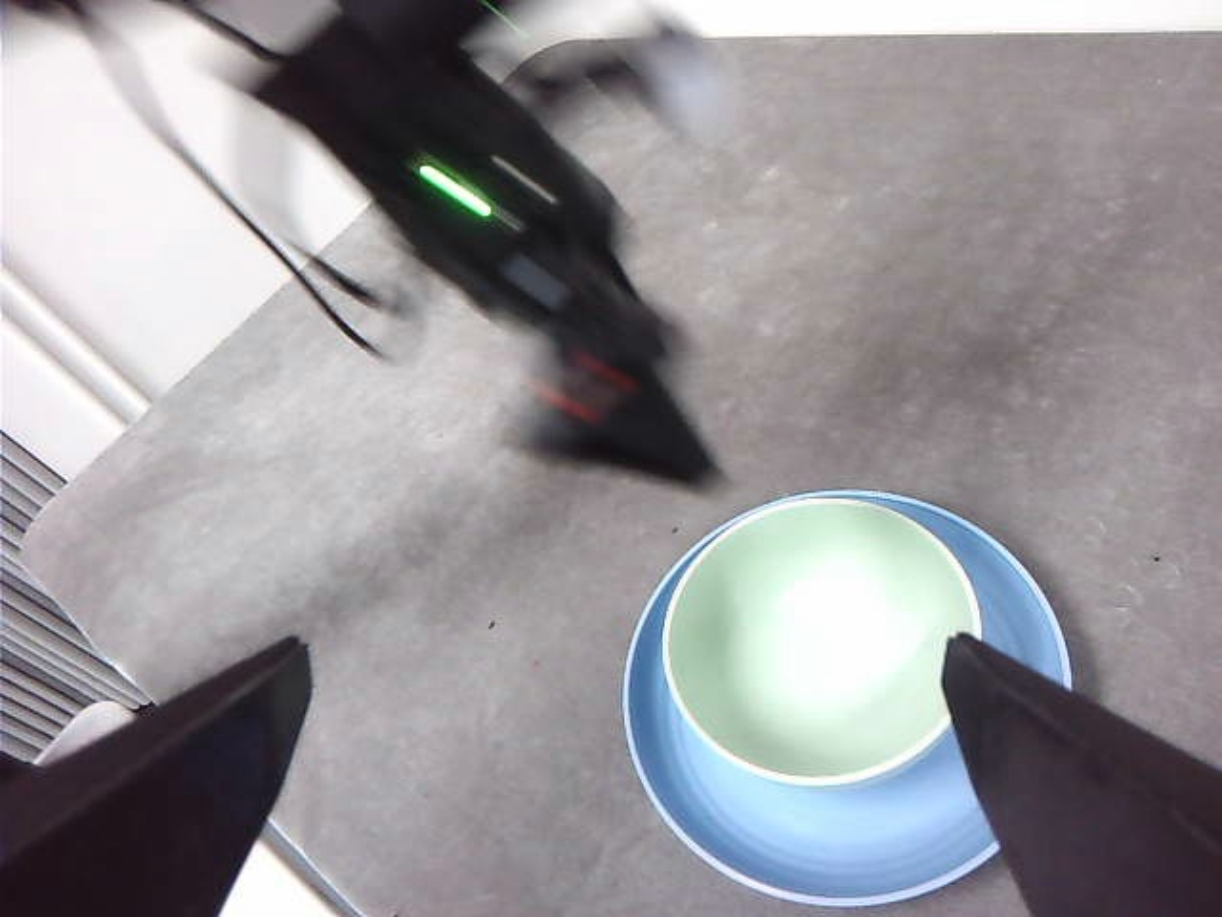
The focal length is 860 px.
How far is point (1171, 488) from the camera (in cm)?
42.0
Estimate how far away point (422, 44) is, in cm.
26.9
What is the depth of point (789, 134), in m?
0.72
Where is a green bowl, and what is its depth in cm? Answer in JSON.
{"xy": [812, 619], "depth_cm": 43.3}
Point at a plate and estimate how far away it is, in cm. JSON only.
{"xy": [884, 839], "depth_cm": 36.2}
